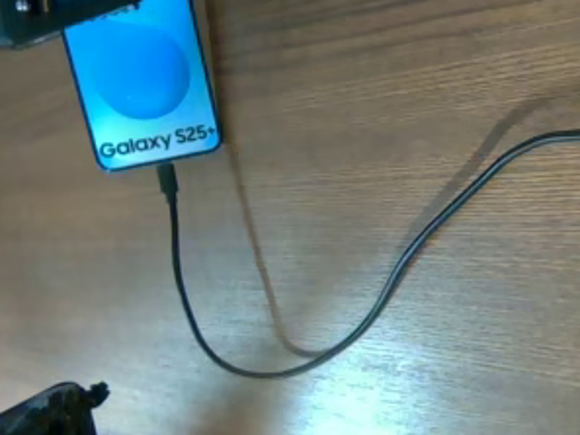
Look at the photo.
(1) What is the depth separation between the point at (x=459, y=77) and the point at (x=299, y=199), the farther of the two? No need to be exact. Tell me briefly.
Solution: Around 0.09 meters, I think.
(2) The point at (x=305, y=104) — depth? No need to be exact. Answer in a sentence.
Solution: It's about 0.37 meters away.
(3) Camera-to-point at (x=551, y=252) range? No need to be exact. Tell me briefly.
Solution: Maybe 0.28 meters.
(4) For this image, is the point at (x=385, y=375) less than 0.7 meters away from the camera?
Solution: Yes
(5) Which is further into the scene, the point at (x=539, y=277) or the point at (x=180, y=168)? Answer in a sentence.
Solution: The point at (x=180, y=168) is deeper.
